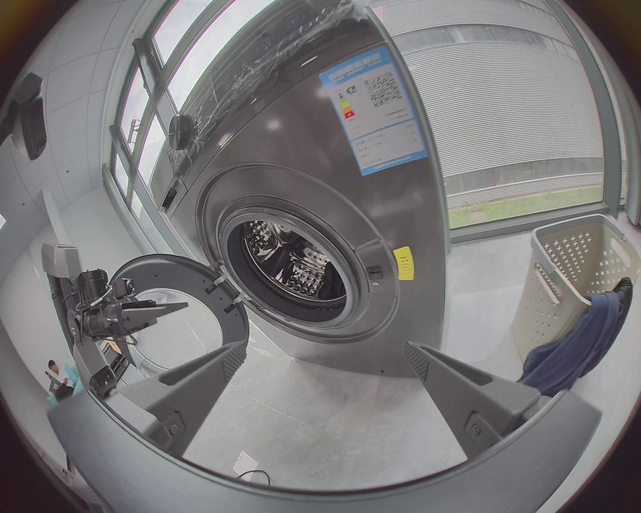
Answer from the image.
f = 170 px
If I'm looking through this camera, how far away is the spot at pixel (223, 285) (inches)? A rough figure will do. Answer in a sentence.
Relative to the camera, the spot at pixel (223, 285) sits at a depth of 17 in.
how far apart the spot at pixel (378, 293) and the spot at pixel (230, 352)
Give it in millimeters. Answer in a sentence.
The straight-line distance between the spot at pixel (378, 293) and the spot at pixel (230, 352) is 227 mm.
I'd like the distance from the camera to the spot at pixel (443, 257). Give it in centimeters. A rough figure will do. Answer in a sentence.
Along the camera's viewing axis, the spot at pixel (443, 257) is 19 cm out.
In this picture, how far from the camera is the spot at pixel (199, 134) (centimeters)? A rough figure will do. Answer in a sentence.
In this image, the depth of the spot at pixel (199, 134) is roughly 19 cm.
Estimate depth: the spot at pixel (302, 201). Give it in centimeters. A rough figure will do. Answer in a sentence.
The spot at pixel (302, 201) is at a depth of 22 cm.
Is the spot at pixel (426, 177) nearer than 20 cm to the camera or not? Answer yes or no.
Yes.
